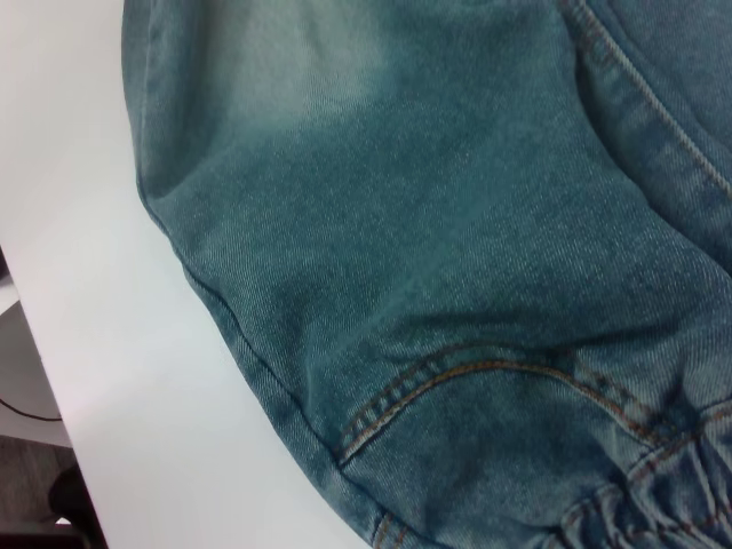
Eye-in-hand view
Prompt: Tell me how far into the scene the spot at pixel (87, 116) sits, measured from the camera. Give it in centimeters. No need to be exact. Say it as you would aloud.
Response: thirty-seven centimetres

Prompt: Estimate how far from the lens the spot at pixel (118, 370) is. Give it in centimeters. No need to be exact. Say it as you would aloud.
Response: thirty-one centimetres

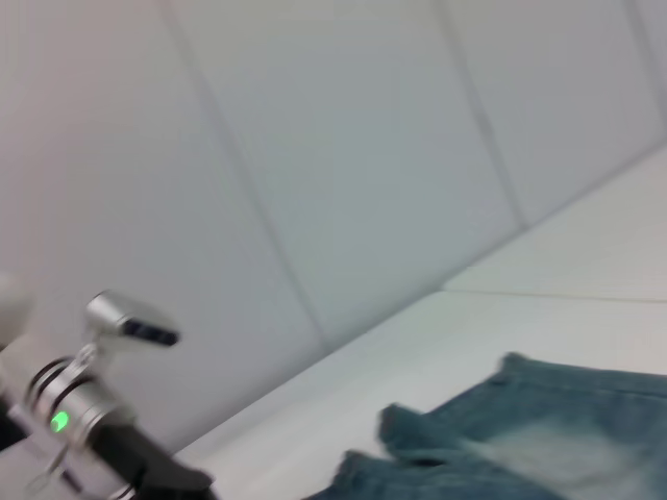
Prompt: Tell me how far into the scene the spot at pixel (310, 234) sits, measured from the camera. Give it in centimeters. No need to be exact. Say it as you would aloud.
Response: ninety-four centimetres

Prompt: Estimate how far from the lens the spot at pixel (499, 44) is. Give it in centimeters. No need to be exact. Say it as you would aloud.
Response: one hundred four centimetres

